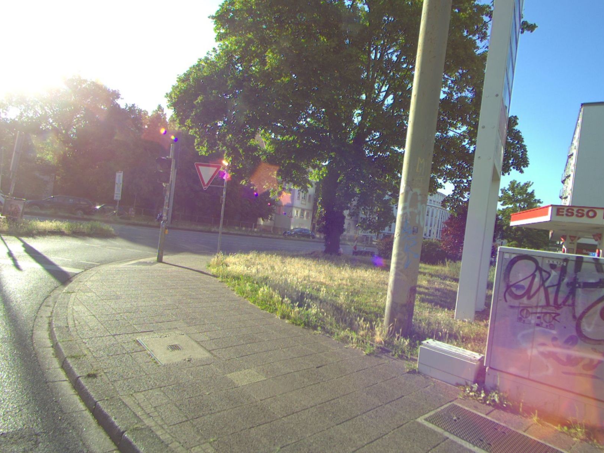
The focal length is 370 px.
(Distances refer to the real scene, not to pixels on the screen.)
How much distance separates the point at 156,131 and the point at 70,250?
42.9 m

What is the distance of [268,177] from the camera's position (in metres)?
12.4

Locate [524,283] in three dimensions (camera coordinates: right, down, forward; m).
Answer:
(2.05, 0.51, 3.34)

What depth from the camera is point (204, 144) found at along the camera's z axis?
1597 cm

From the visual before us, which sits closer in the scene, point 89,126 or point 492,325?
point 492,325

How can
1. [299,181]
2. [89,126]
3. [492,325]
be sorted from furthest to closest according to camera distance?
[89,126], [299,181], [492,325]

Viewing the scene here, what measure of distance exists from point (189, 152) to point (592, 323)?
48483mm

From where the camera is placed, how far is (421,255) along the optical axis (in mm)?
4862

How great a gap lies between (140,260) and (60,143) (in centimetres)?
5648

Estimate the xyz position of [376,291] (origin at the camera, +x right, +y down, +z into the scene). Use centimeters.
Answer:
(166, 138, 814)

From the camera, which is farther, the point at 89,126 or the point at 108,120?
the point at 89,126

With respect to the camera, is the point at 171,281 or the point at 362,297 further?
the point at 171,281

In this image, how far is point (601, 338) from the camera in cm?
297

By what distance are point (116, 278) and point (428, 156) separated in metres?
6.24

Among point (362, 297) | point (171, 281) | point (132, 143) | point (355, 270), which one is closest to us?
point (362, 297)

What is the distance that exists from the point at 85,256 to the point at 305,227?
5667cm

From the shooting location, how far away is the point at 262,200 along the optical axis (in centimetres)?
5578

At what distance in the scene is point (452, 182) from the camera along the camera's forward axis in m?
12.3

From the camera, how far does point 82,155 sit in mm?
53229

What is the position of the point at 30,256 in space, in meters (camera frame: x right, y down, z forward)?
(-6.71, 0.73, 9.44)

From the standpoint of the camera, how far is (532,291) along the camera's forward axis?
129 inches

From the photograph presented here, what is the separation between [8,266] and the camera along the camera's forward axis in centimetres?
787

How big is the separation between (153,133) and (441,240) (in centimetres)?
3928
